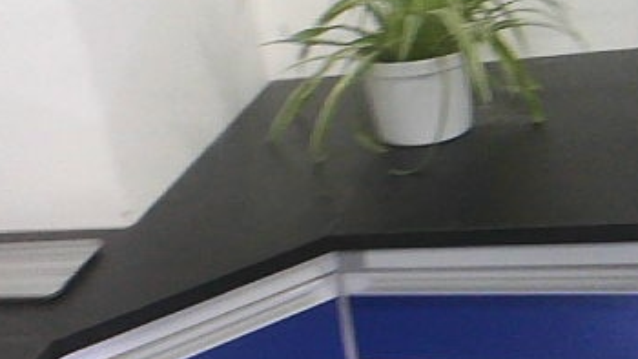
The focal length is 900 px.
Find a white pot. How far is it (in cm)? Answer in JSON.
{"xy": [418, 101], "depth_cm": 126.8}
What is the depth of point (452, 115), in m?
1.29
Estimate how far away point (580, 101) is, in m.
1.37
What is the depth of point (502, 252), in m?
1.06
